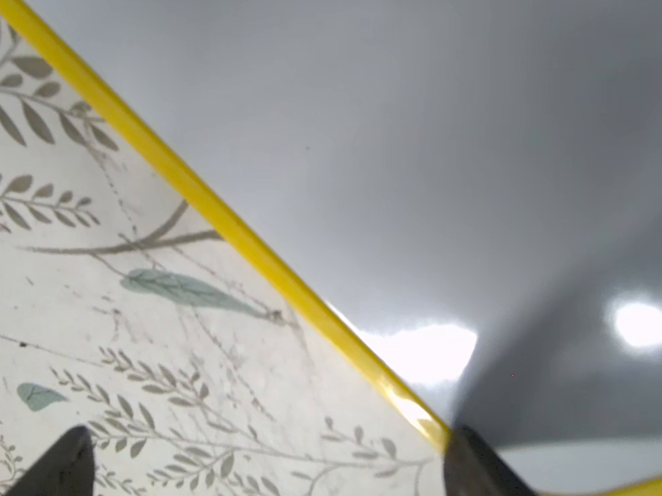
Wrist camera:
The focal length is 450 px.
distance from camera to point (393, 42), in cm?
7.1 cm from the camera.
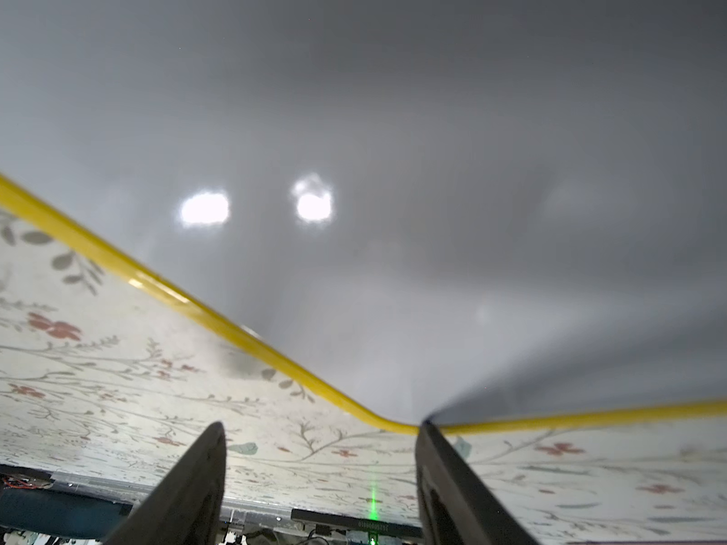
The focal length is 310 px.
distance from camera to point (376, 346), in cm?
7.2 cm from the camera.
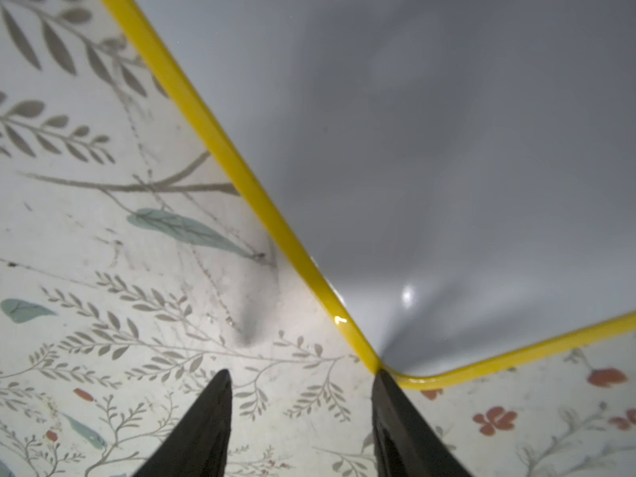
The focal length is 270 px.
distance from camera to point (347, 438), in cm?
12.2 cm from the camera.
